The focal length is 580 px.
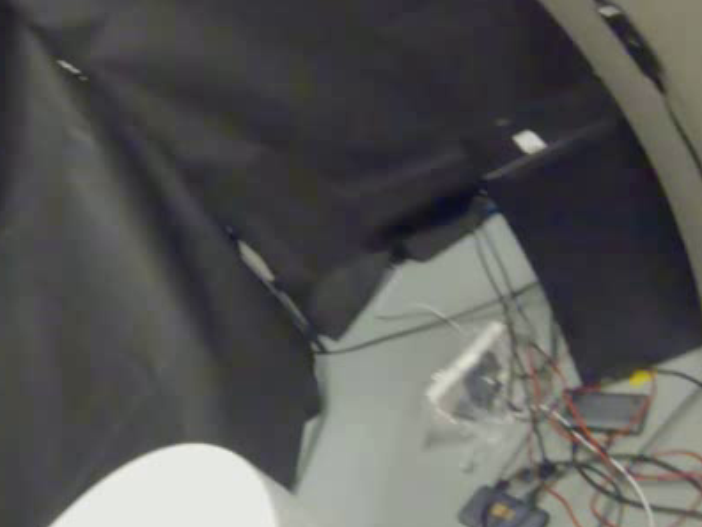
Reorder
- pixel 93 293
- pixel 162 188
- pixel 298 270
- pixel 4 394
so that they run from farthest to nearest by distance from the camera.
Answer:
pixel 298 270 → pixel 162 188 → pixel 93 293 → pixel 4 394

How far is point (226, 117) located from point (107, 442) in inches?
31.61

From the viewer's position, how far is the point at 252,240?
4.079ft

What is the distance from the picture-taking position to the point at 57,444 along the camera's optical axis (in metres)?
0.704

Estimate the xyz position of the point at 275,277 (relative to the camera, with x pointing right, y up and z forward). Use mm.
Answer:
(-164, -37, 1265)

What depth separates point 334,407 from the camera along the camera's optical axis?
115.8 centimetres

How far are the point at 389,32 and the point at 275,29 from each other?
22.7 centimetres

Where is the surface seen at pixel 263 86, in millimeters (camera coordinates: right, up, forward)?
(-146, 425, 1168)

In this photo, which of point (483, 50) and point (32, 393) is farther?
point (483, 50)

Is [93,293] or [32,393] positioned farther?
[93,293]

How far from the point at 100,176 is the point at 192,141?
0.254 metres

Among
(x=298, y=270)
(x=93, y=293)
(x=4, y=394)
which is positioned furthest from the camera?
(x=298, y=270)

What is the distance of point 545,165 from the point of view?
24.53 inches

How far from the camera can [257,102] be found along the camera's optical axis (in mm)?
1184

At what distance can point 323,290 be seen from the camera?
134.5 centimetres

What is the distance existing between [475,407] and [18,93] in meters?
1.006

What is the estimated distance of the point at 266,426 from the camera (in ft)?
3.499

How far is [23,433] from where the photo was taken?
66.6cm

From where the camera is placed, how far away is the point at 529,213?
658mm

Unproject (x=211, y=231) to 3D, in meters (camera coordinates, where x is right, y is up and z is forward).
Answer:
(-0.272, 0.074, 1.141)

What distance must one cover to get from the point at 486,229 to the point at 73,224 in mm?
928

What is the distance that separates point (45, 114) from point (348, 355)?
33.46 inches

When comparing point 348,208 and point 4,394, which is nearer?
point 4,394
